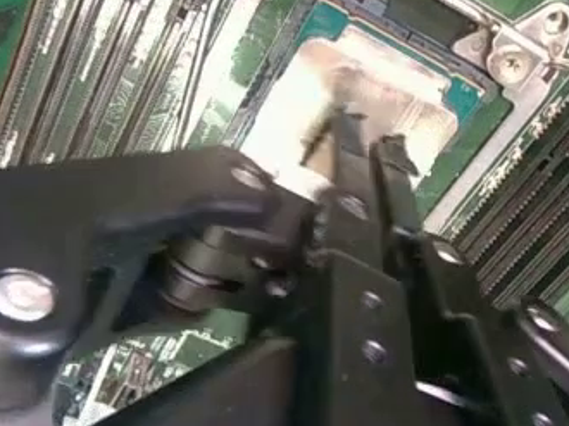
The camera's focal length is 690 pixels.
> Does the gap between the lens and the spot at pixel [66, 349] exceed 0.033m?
Yes.
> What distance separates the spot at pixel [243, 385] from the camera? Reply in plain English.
From where the picture was taken, the spot at pixel [243, 385] is about 7.6cm away.
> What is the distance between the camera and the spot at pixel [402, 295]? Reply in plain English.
The z-distance from the camera to the spot at pixel [402, 295] is 9.7cm.
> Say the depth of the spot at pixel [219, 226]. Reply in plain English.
The depth of the spot at pixel [219, 226] is 10.4cm.
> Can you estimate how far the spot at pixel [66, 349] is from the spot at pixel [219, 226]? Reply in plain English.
In the real scene, the spot at pixel [219, 226] and the spot at pixel [66, 349] are separated by 3.9cm, point to point.
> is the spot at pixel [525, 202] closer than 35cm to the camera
Yes.
